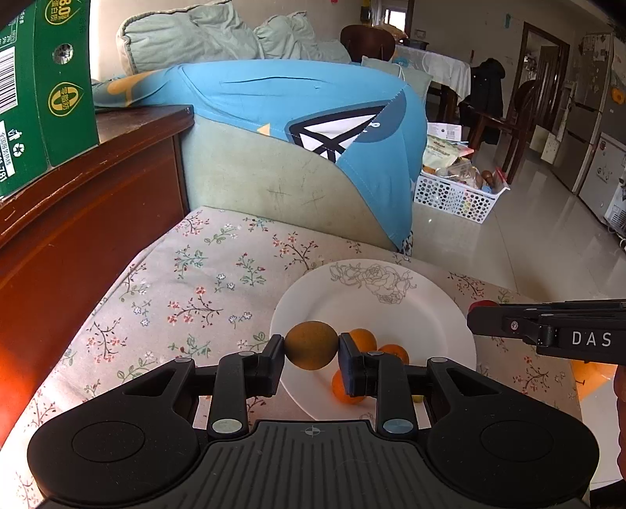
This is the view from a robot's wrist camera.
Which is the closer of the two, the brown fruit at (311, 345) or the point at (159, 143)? the brown fruit at (311, 345)
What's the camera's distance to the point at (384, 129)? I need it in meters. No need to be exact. around 0.28 metres
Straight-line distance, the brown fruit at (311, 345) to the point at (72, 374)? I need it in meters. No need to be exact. around 0.26 metres
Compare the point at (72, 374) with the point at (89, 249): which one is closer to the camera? the point at (72, 374)
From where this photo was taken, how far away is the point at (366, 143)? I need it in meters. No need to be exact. around 0.29 metres
